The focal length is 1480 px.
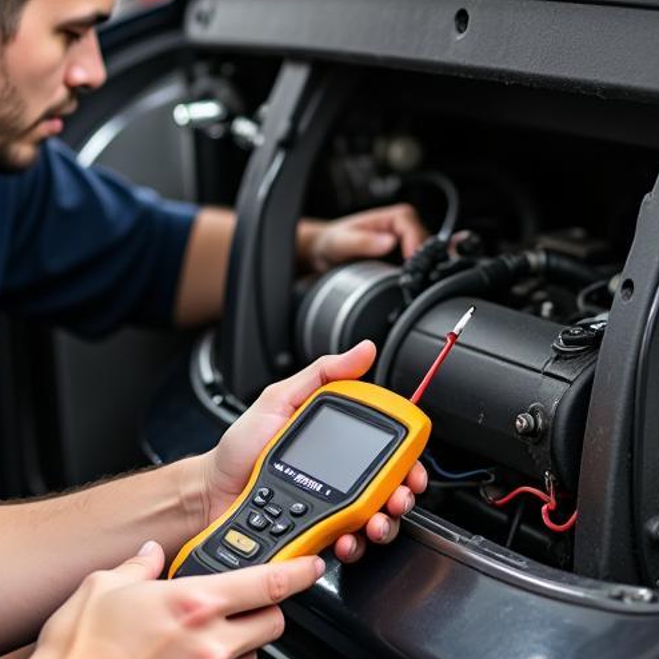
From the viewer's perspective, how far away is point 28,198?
4.99 ft

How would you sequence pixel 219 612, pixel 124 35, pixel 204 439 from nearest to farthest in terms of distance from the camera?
pixel 219 612
pixel 204 439
pixel 124 35

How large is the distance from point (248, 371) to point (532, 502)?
0.34 meters

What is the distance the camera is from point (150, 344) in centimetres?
171

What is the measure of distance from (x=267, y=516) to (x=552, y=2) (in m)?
0.40

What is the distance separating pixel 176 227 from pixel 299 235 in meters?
0.17

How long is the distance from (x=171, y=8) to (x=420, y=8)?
517 mm

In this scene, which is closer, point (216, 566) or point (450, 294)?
point (216, 566)

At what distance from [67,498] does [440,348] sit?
303 millimetres

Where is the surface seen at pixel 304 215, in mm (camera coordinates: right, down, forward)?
(-27, -125, 1622)

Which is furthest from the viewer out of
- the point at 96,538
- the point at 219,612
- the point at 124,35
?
the point at 124,35

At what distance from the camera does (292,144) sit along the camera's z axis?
1.36m

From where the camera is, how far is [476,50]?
3.55ft

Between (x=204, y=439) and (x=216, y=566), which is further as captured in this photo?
(x=204, y=439)

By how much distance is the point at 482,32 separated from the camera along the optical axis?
1.08 metres

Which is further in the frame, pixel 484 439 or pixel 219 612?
pixel 484 439

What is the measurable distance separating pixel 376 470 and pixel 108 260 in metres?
0.65

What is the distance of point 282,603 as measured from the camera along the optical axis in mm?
1112

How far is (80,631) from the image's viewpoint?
84 cm

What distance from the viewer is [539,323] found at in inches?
42.8

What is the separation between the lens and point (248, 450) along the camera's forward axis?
106cm

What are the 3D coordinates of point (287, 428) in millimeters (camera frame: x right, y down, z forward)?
(-30, 70, 1043)

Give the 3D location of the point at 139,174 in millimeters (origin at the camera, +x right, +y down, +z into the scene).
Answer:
(-218, -178, 1686)
